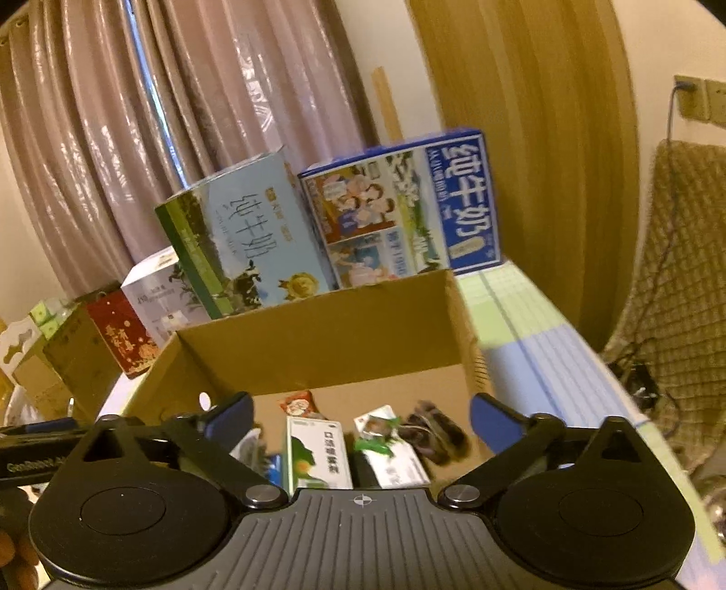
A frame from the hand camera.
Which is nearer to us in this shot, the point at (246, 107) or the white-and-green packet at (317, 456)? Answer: Going with the white-and-green packet at (317, 456).
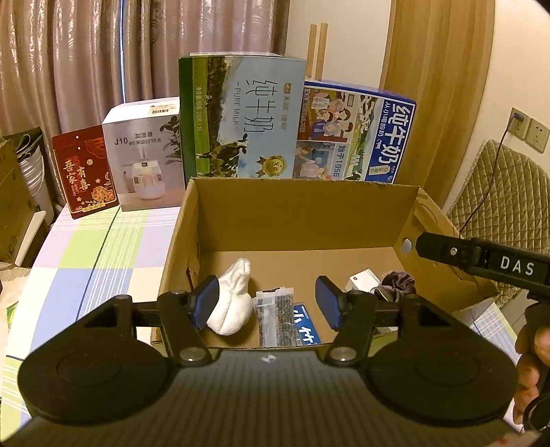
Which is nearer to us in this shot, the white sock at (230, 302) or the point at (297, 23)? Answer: Going with the white sock at (230, 302).
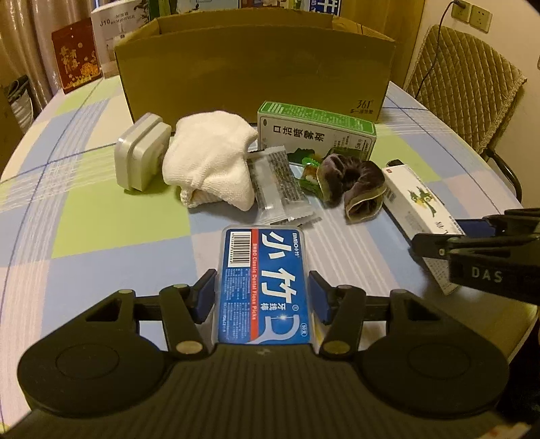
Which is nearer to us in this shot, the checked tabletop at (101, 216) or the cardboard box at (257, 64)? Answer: Going with the checked tabletop.
